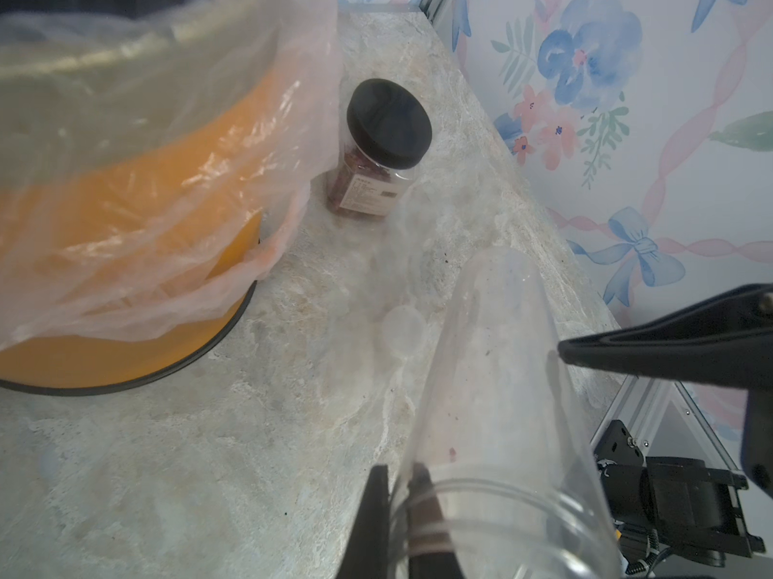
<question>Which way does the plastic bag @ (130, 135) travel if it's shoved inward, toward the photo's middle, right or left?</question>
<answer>right</answer>
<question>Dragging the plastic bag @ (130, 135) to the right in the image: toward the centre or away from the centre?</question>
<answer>toward the centre</answer>
